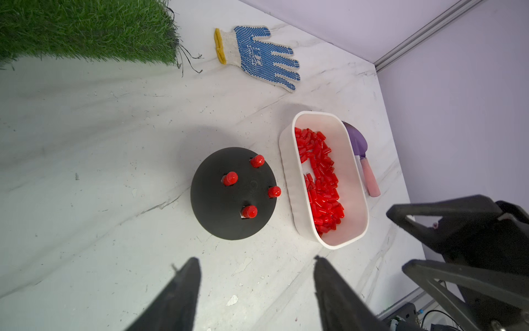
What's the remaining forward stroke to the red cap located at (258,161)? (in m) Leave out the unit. 0.132
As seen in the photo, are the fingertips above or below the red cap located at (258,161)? below
